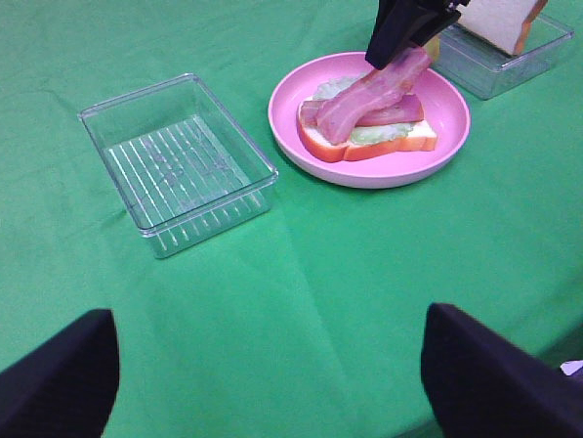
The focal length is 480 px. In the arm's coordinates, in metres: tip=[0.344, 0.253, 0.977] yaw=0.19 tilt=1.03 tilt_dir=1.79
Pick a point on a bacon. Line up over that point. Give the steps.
Bacon: pixel (382, 88)
Where the gripper would land: below the image
Error right in the image: about 0.111 m
Error up in the image: about 0.350 m
Image right, in the arm's axes = (cos(yaw), sin(yaw)) = (cos(0.19), sin(0.19)) = (0.982, 0.189)
Image up, in the arm's axes = (-sin(yaw), cos(yaw)) = (-0.189, 0.982)
Move = error right * image right + error up * image up = 0.111 * (0.982, 0.189) + 0.350 * (-0.189, 0.982) = (0.043, 0.365) m
New position = tip + move = (0.344, 0.253) + (0.043, 0.365) = (0.387, 0.618) m
Length of the move = sqrt(0.043^2 + 0.365^2) = 0.368 m
Lined up already (within 0.02 m)? 0.368 >= 0.02, so no
